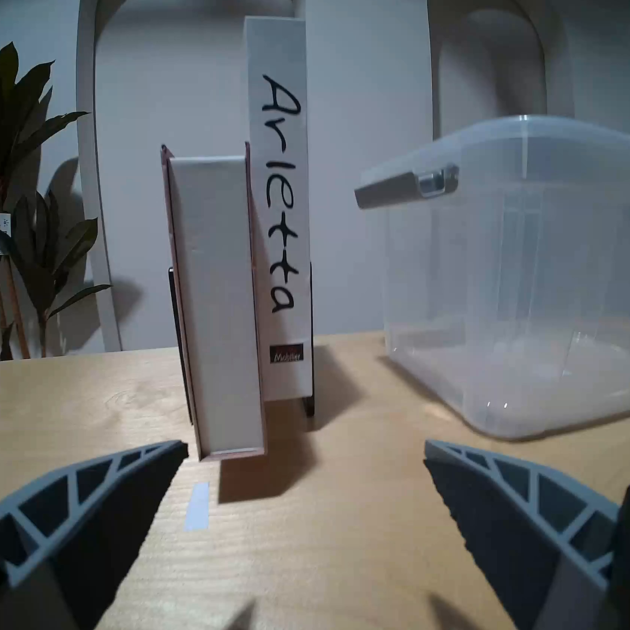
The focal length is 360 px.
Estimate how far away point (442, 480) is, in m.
0.103
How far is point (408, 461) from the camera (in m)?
0.265
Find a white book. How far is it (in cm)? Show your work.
Position in the image: (279, 209)
Endpoints: (274, 17), (288, 398)
Span in the image = sqrt((288 - 274)^2 + (398 - 17)^2) = 381 px
Real span ≈ 27.0 cm
Distance = focal length * real span / span in the image = 360 * 27.0 / 381 = 25.5 cm
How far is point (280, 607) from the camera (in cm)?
15.8
